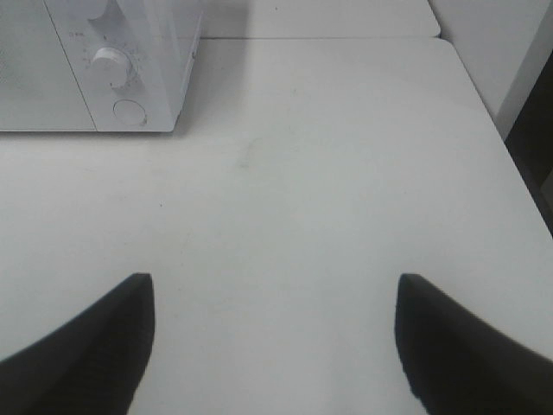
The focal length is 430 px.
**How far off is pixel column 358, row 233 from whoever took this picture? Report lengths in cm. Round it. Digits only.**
44

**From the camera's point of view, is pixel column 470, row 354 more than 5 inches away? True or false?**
False

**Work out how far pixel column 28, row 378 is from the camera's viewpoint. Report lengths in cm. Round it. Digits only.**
7

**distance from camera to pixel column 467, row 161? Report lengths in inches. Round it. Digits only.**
20

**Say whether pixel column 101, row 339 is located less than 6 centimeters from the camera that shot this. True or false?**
False

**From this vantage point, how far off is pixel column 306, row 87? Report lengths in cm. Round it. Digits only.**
61

